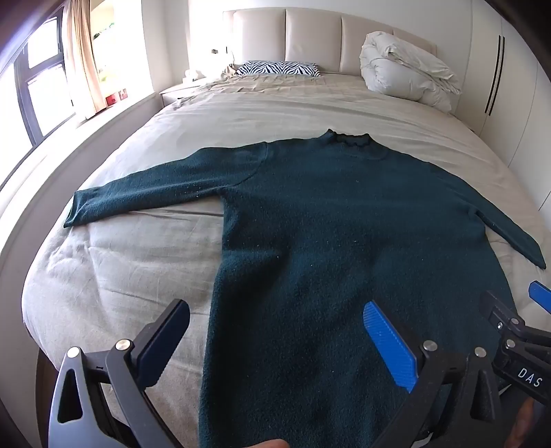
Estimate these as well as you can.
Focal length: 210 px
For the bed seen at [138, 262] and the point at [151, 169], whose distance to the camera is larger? The point at [151, 169].
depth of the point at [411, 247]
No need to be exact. ~228 millimetres.
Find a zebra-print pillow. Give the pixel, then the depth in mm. [276, 68], 1146 millimetres
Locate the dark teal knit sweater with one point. [327, 221]
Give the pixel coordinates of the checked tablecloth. Not in the image.
